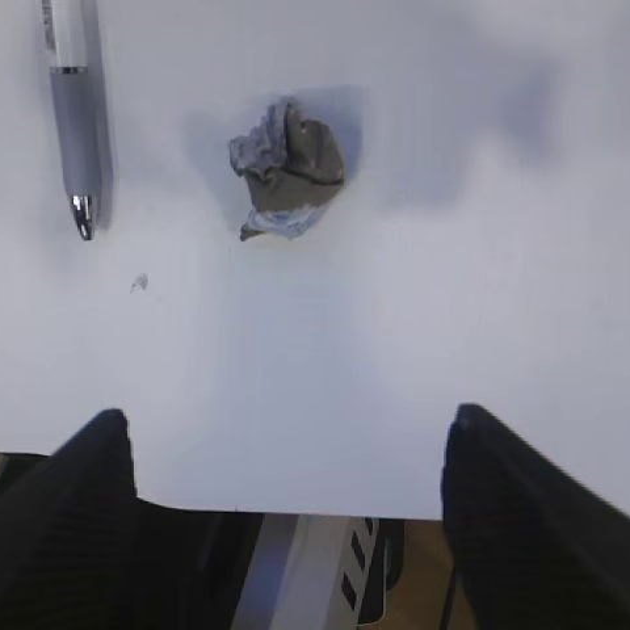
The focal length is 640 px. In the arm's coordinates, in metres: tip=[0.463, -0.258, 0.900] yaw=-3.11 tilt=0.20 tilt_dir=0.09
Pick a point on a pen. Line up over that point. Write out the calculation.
Pen: pixel (64, 36)
Spot straight below the gripper: (341, 235)
Error right in the image: about -0.088 m
Error up in the image: about 0.060 m
Image right, in the arm's axes = (cos(yaw), sin(yaw)) = (cos(-3.11), sin(-3.11)) = (-1.000, -0.032)
Image up, in the arm's axes = (-sin(yaw), cos(yaw)) = (0.032, -1.000)
Move = error right * image right + error up * image up = -0.088 * (-1.000, -0.032) + 0.060 * (0.032, -1.000) = (0.090, -0.057) m
Goal = tip + move = (0.463, -0.258) + (0.090, -0.057) = (0.553, -0.315) m
Distance to move = sqrt(0.090^2 + (-0.057)^2) = 0.107 m
Lined up already (within 0.02 m)? 0.107 >= 0.02, so no
